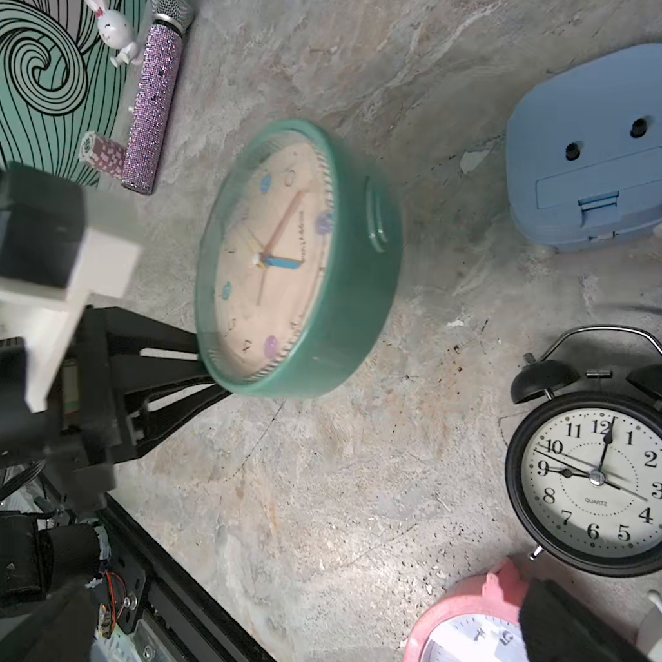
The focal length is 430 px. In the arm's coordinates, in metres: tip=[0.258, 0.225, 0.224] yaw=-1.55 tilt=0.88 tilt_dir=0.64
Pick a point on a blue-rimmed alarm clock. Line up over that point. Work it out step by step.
Blue-rimmed alarm clock: at (604, 154)
Going straight down, the gripper lands at: (504, 513)
Gap right in the image ≈ 0.073 m
Gap up in the image ≈ 0.179 m
Image right, in the arm's axes = (cos(yaw), sin(yaw)) = (cos(-1.55), sin(-1.55)) = (0.021, -1.000)
Image up, in the arm's axes = (-sin(yaw), cos(yaw)) = (1.000, 0.021)
Move = gap right × image right + gap up × image up = 0.073 × (0.021, -1.000) + 0.179 × (1.000, 0.021) = (0.181, -0.069) m
Goal = tip + move = (0.258, 0.225) + (0.181, -0.069) = (0.439, 0.156) m
Length of the move = √(0.181² + (-0.069)²) = 0.194 m
Lined up to begin with (within 0.02 m)? 0.194 ≥ 0.02, so no
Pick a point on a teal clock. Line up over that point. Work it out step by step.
Teal clock: at (299, 251)
Going straight down, the gripper lands at: (504, 513)
Gap right in the image ≈ -0.052 m
Gap up in the image ≈ 0.118 m
Image right, in the arm's axes = (cos(yaw), sin(yaw)) = (cos(-1.55), sin(-1.55)) = (0.021, -1.000)
Image up, in the arm's axes = (-sin(yaw), cos(yaw)) = (1.000, 0.021)
Move = gap right × image right + gap up × image up = -0.052 × (0.021, -1.000) + 0.118 × (1.000, 0.021) = (0.117, 0.054) m
Goal = tip + move = (0.258, 0.225) + (0.117, 0.054) = (0.375, 0.279) m
Length of the move = √(0.117² + 0.054²) = 0.129 m
Lined up to begin with (within 0.02 m)? 0.129 ≥ 0.02, so no
